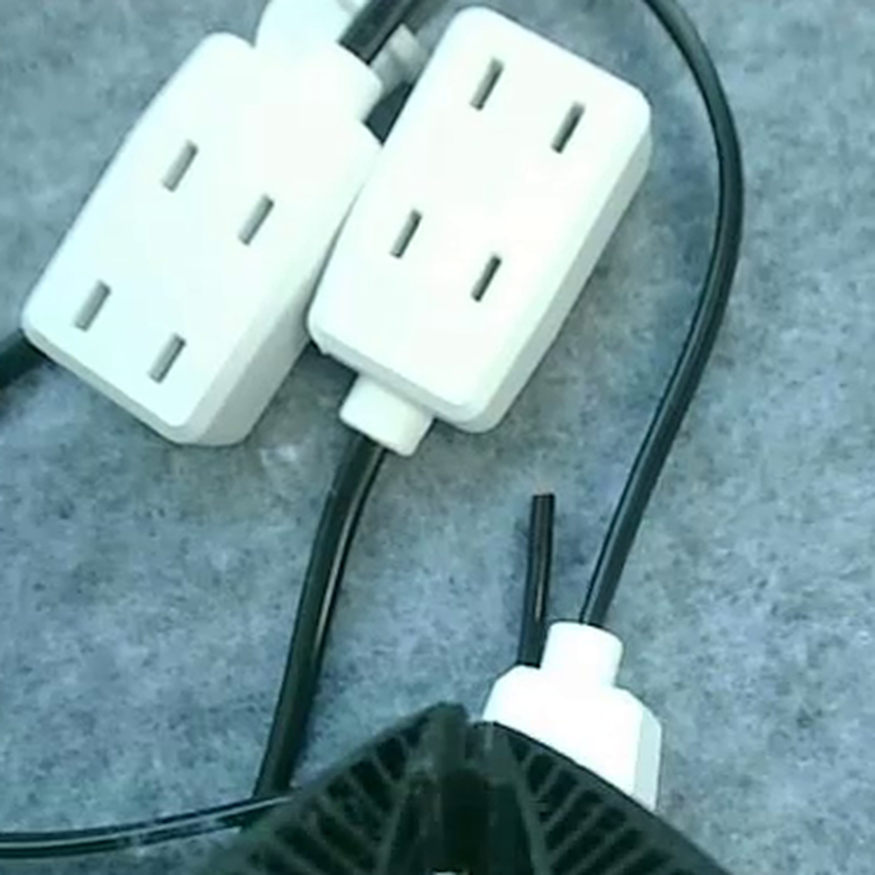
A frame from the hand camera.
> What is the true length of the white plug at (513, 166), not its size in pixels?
Approximately 2.1 inches.
